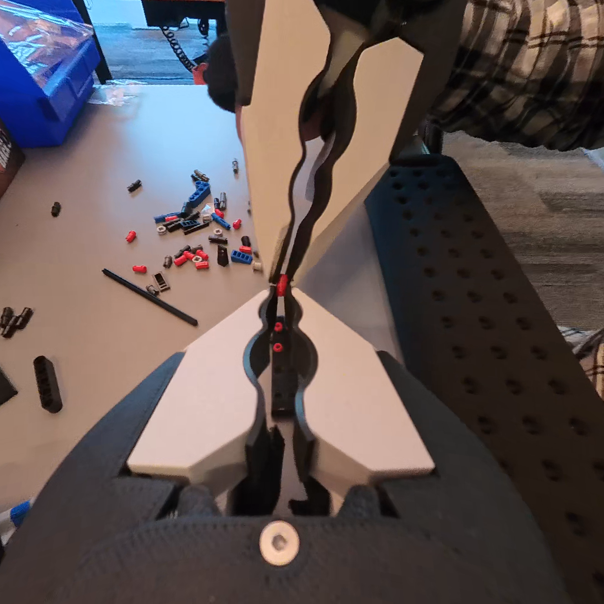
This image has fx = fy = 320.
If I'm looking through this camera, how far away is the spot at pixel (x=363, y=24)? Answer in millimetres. 140 mm.
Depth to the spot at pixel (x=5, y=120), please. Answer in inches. 13.0 in.
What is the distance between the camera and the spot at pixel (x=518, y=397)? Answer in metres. 0.178 m.
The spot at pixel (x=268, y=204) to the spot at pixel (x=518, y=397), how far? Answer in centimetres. 16.8 cm.
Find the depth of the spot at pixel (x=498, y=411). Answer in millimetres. 173 mm.
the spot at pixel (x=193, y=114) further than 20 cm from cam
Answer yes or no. Yes.
